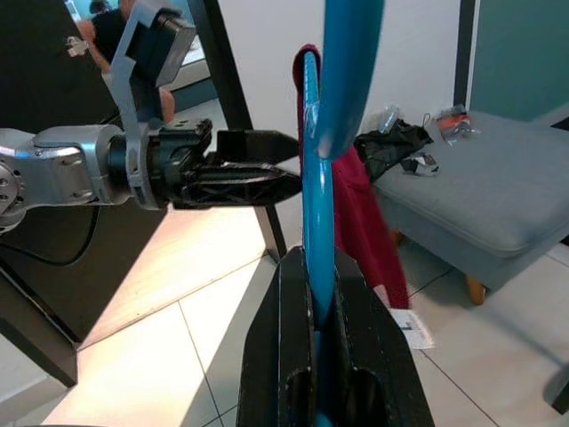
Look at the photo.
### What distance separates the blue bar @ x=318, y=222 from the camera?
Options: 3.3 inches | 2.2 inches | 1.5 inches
3.3 inches

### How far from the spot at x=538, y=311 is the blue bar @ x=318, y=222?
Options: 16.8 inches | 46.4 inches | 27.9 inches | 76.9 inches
46.4 inches

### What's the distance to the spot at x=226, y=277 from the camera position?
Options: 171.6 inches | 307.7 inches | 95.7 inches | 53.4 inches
53.4 inches

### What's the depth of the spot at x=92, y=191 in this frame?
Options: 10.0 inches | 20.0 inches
10.0 inches

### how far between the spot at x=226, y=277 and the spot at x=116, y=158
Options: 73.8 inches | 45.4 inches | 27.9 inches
45.4 inches

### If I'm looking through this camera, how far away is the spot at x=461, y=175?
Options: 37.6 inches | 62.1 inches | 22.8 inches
37.6 inches

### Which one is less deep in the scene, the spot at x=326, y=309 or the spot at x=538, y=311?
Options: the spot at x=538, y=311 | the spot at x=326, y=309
the spot at x=326, y=309

